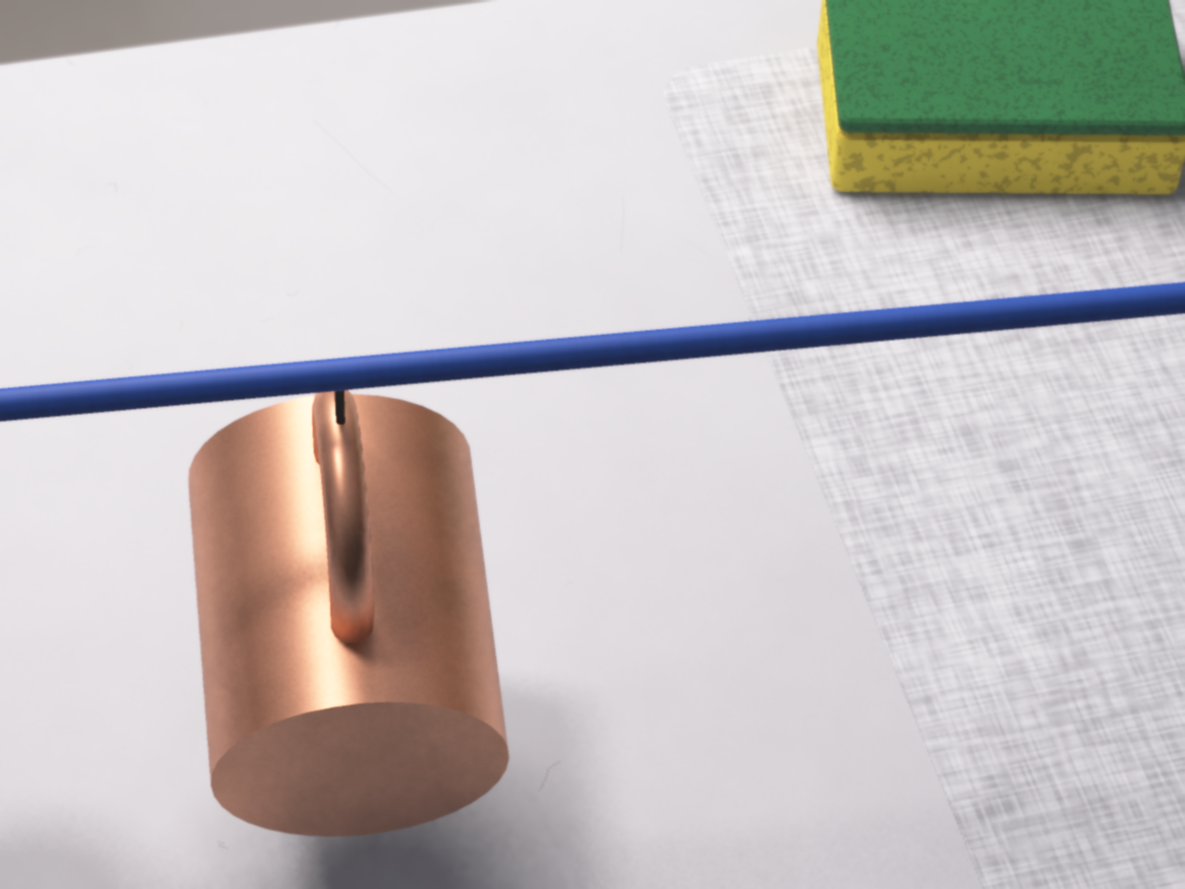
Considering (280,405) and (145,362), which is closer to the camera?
(280,405)

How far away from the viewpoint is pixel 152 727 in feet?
2.84

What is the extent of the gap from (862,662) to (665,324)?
0.13 m

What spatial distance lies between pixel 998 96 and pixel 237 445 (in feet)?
0.99

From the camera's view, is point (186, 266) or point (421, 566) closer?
point (421, 566)

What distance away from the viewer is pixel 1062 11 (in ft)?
3.32

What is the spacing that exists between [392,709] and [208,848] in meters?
0.12

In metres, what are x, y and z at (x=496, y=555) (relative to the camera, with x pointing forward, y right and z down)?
(0.907, -0.026, 0.030)

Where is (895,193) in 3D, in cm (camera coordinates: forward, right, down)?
(100.3, 9.1, -7.6)

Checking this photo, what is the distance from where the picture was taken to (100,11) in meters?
2.38

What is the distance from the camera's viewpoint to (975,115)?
980 millimetres

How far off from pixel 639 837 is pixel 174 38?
5.217 feet

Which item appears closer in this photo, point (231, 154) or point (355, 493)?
point (355, 493)

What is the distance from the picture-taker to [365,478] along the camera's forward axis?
2.543 feet

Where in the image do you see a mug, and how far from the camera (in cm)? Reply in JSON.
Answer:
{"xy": [344, 618], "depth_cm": 74.2}

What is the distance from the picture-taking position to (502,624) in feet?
2.93

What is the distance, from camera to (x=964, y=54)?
3.271ft

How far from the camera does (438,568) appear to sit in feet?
2.53
